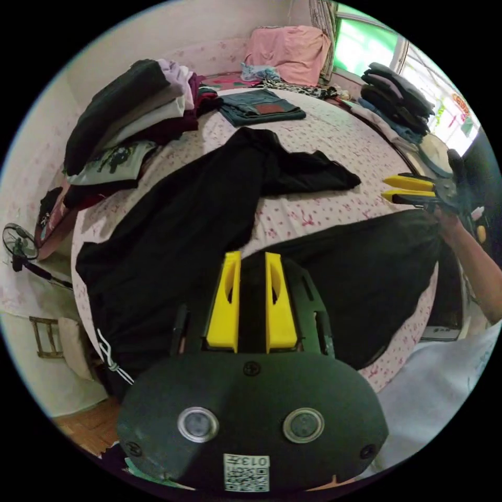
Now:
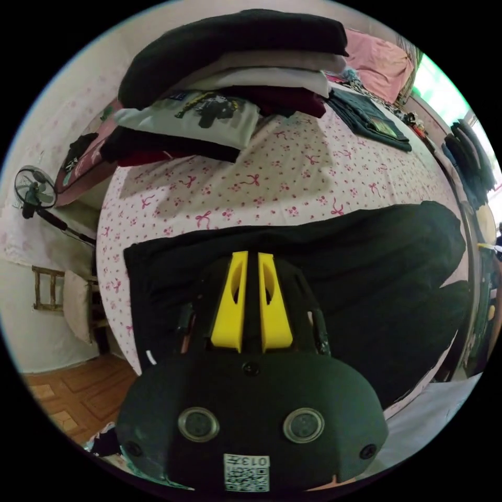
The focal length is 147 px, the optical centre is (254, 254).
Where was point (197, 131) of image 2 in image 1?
[109, 177]
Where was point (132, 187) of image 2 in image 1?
[87, 224]
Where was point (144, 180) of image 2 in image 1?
[93, 216]
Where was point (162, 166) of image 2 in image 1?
[103, 204]
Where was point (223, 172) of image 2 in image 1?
[132, 196]
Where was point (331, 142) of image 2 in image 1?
[208, 143]
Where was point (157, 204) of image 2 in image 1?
[100, 230]
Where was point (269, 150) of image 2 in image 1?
[160, 171]
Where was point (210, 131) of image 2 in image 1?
[116, 174]
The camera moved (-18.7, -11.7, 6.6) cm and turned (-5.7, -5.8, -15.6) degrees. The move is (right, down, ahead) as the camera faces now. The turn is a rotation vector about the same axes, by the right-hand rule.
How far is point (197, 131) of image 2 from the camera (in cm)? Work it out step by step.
Match in image 1: (109, 177)
Lens distortion: too large to triangulate
Estimated depth ≈ 17.5 cm
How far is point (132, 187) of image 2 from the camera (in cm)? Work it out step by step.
Match in image 1: (87, 224)
Lens distortion: too large to triangulate
Estimated depth ≈ 26.2 cm
